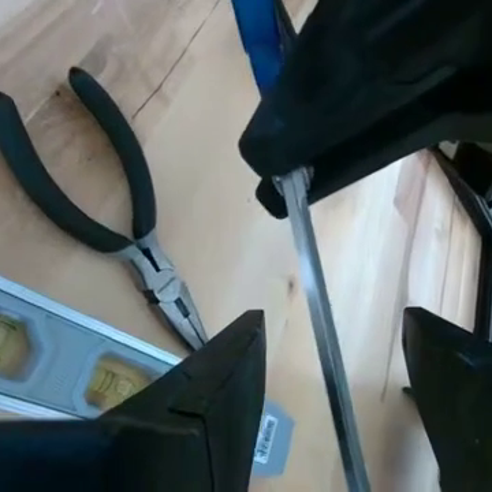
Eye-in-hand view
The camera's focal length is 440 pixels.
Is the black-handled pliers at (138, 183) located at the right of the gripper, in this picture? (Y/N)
N

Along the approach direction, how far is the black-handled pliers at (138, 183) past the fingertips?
10.6 centimeters

